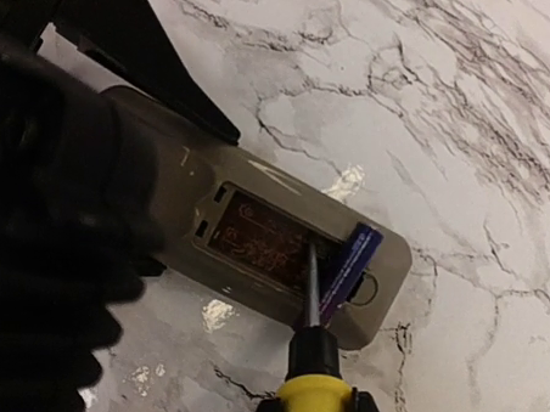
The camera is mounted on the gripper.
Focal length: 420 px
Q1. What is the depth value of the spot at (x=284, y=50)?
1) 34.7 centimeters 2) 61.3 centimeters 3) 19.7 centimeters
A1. 3

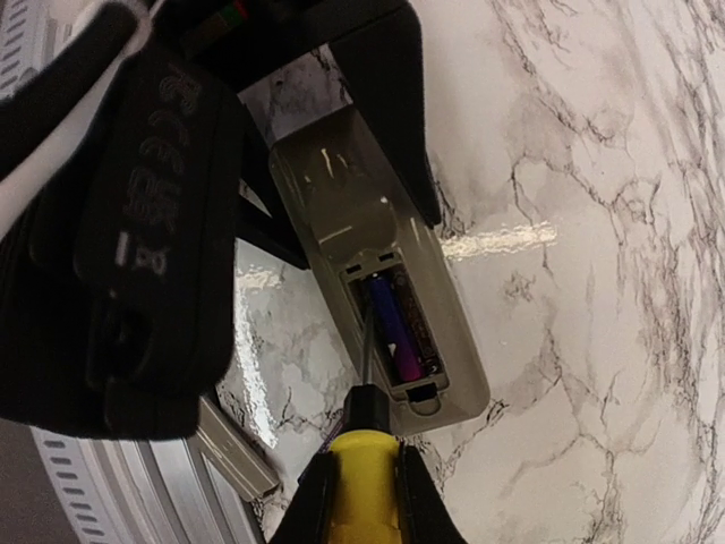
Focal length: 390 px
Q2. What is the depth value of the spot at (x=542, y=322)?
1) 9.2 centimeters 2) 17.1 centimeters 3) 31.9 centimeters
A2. 2

